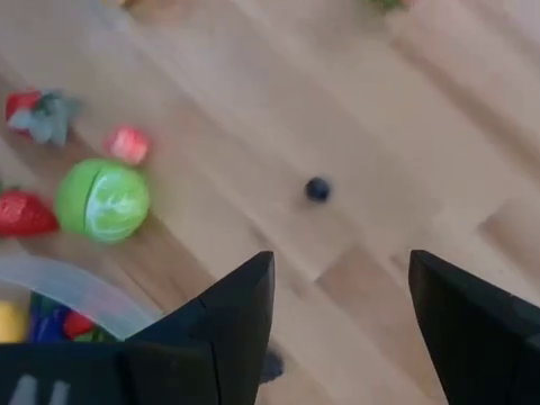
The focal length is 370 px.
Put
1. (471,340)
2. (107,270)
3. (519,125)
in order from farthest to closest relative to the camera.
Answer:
(107,270)
(519,125)
(471,340)

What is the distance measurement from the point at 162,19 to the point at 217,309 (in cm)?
22.3

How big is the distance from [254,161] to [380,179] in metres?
0.077

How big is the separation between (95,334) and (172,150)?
0.386ft

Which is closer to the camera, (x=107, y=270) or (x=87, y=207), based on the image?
(x=87, y=207)

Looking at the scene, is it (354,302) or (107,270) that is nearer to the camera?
(354,302)

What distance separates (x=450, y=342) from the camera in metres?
0.077

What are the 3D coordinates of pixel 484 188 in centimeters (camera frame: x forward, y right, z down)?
(19.7, 12.3, -0.8)

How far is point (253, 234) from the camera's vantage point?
231 mm

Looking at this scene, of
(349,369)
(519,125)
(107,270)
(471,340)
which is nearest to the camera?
(471,340)

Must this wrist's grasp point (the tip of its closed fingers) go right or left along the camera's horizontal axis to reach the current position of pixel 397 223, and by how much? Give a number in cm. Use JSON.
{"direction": "right", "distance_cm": 5.3}

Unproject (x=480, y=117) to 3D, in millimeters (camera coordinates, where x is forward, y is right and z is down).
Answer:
(195, 120, -49)

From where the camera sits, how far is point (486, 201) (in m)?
0.197

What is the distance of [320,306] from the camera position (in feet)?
0.733

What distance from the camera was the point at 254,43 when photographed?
225mm

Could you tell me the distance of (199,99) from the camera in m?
0.235

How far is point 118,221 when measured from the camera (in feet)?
0.711

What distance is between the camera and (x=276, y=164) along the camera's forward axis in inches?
8.87

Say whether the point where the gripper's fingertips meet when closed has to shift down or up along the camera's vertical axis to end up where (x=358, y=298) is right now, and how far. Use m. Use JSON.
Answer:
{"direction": "down", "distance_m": 0.040}

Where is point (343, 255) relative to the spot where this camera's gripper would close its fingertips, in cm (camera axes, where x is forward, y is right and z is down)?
(11.1, 2.2, 1.3)

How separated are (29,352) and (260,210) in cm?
19.3

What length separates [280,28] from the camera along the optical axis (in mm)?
220

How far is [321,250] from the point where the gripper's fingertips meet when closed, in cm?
11.5

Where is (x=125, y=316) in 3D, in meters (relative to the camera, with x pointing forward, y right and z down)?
(0.235, -0.088, 0.070)

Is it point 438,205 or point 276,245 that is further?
point 276,245

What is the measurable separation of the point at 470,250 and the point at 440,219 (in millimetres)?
25

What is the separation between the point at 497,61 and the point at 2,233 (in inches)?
12.33
